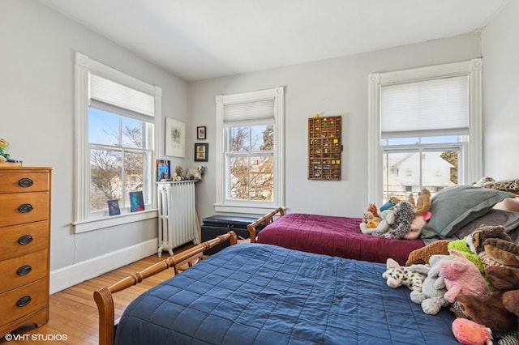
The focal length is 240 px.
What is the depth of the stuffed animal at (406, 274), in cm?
117.4
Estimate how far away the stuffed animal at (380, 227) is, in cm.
195.6
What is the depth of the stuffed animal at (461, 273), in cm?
95.8
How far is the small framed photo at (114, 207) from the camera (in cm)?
283.8
